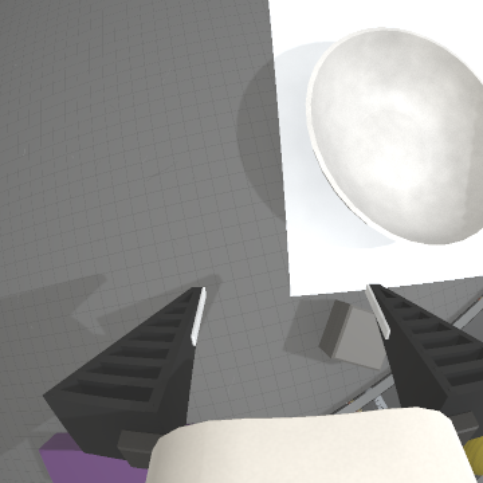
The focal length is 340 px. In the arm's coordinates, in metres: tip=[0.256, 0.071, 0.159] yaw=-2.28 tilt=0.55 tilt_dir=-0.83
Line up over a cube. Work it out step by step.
Cube: at (353, 337)
Where the gripper would land: (268, 281)
Gap right in the picture ~ 0.044 m
Gap up in the picture ~ -0.032 m
Picture right, in the arm's axes = (cos(yaw), sin(yaw)) = (cos(-2.28), sin(-2.28)) = (-0.651, -0.759)
Picture up, in the arm's axes = (-sin(yaw), cos(yaw)) = (0.759, -0.651)
Move = gap right * picture right + gap up * picture up = 0.044 * (-0.651, -0.759) + (-0.032) * (0.759, -0.651) = (-0.053, -0.013) m
Goal = tip + move = (0.256, 0.071) + (-0.053, -0.013) = (0.203, 0.058) m
Length of the move = sqrt((-0.053)**2 + (-0.013)**2) = 0.055 m
Lined up before the move (within 0.02 m)? 0.055 >= 0.02, so no
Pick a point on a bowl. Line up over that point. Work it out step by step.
Bowl: at (409, 137)
Where the gripper would land: (268, 281)
Gap right in the picture ~ 0.105 m
Gap up in the picture ~ 0.100 m
Picture right, in the arm's axes = (cos(yaw), sin(yaw)) = (cos(-2.28), sin(-2.28)) = (-0.651, -0.759)
Picture up, in the arm's axes = (-sin(yaw), cos(yaw)) = (0.759, -0.651)
Move = gap right * picture right + gap up * picture up = 0.105 * (-0.651, -0.759) + 0.100 * (0.759, -0.651) = (0.008, -0.145) m
Goal = tip + move = (0.256, 0.071) + (0.008, -0.145) = (0.264, -0.074) m
Length of the move = sqrt(0.008**2 + (-0.145)**2) = 0.145 m
Lined up before the move (within 0.02 m)? 0.145 >= 0.02, so no
